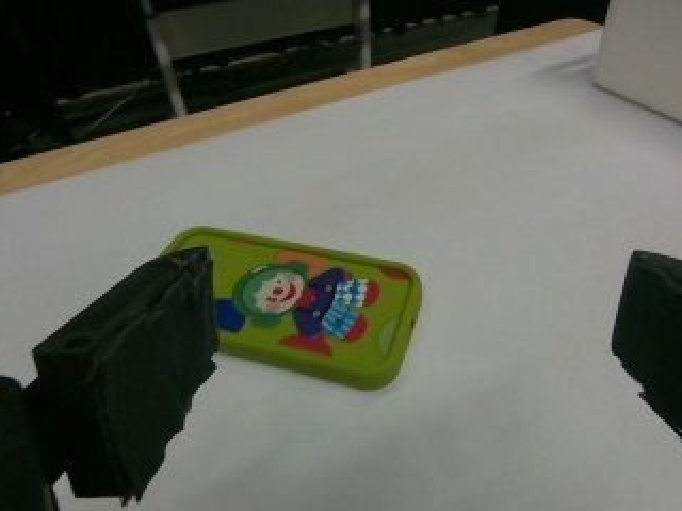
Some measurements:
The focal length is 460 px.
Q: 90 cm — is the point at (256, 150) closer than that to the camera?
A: Yep.
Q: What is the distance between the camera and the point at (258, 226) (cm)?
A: It's 30.8 cm away.
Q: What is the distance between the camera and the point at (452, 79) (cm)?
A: Estimated at 46.5 cm.
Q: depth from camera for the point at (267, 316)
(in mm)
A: Maybe 239 mm.
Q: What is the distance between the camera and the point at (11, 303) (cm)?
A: It's roughly 27.1 cm from the lens.
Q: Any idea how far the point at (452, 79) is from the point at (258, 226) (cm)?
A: That's roughly 28.0 cm.
